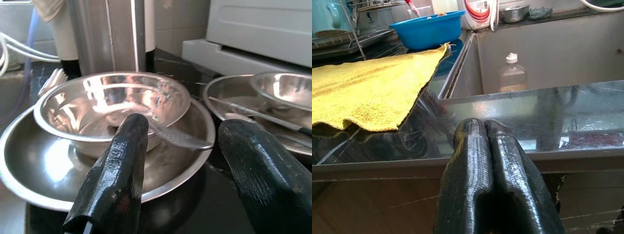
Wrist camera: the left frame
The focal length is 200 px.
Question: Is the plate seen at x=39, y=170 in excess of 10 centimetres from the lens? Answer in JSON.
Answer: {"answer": true}

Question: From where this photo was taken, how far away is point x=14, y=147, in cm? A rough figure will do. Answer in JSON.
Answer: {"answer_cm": 17}

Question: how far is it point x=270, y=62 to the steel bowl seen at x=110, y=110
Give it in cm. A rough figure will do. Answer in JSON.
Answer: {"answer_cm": 32}

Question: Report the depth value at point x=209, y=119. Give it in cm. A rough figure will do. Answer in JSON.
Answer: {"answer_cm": 20}

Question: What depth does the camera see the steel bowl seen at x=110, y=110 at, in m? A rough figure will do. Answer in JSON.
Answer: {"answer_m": 0.23}

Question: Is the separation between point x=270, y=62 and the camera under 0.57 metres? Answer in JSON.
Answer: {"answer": true}

